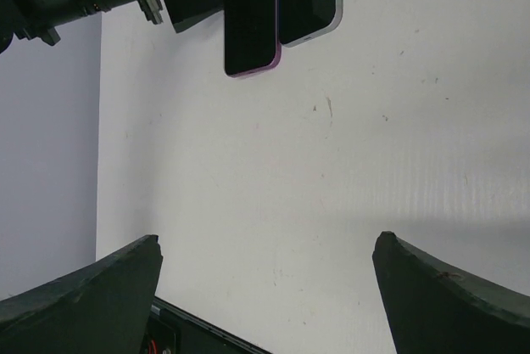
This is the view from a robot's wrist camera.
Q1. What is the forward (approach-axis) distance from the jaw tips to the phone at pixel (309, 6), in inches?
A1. 9.9in

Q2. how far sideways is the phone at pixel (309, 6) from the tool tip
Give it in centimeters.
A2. Right by 3.5cm

